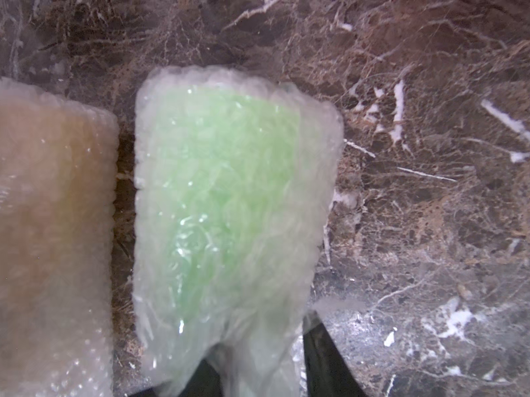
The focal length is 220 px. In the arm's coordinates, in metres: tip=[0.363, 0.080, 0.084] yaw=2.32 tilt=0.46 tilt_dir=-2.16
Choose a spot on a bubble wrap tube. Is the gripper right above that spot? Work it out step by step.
Bubble wrap tube: at (37, 144)
Where the gripper would land: (283, 268)
Error right in the image: about -0.119 m
Error up in the image: about 0.074 m
Image right, in the arm's axes = (cos(yaw), sin(yaw)) = (cos(2.32), sin(2.32)) = (-0.681, 0.732)
Image up, in the arm's axes = (-sin(yaw), cos(yaw)) = (-0.732, -0.681)
Move = error right * image right + error up * image up = -0.119 * (-0.681, 0.732) + 0.074 * (-0.732, -0.681) = (0.027, -0.138) m
Goal = tip + move = (0.363, 0.080) + (0.027, -0.138) = (0.390, -0.058) m
Length of the move = sqrt(0.027^2 + (-0.138)^2) = 0.141 m
Lined up (within 0.02 m)? 0.141 >= 0.02, so no
